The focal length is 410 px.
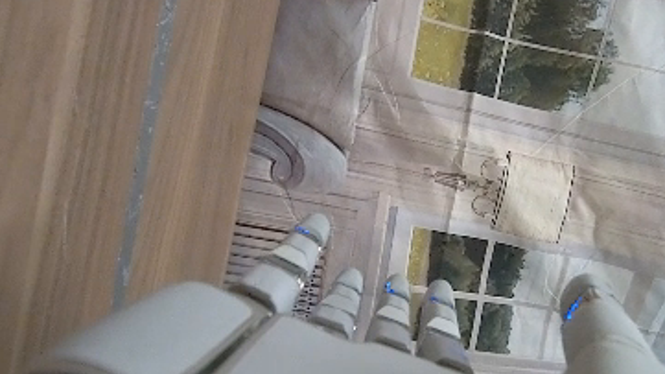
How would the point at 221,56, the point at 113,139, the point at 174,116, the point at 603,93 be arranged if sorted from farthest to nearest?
1. the point at 603,93
2. the point at 221,56
3. the point at 174,116
4. the point at 113,139

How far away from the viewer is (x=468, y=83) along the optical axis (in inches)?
22.67

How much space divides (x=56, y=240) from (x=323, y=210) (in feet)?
1.215

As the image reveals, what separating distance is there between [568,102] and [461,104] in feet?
0.509

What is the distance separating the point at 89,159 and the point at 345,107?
373 mm

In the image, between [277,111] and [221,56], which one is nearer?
[221,56]

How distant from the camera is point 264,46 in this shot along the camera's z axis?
1.861 ft

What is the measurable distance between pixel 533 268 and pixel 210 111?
483 millimetres

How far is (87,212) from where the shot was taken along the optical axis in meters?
0.284

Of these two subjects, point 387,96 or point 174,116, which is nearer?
point 174,116

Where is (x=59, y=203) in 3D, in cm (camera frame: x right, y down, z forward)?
(-14.3, 1.1, 25.9)

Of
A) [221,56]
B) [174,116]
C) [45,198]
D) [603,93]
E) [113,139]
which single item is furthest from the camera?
[603,93]

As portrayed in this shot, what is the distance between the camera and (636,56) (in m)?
0.515

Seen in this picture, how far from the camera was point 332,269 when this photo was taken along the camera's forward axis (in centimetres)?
60.2

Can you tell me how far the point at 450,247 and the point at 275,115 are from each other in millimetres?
305

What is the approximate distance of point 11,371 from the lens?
0.797 ft

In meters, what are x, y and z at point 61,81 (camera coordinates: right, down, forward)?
(-0.131, -0.046, 0.247)

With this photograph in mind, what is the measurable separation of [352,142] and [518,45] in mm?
266

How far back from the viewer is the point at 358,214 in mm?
603

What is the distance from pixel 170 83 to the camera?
1.160ft

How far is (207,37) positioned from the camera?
1.317 ft

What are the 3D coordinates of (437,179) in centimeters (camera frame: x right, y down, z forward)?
(15.7, -1.0, 59.4)
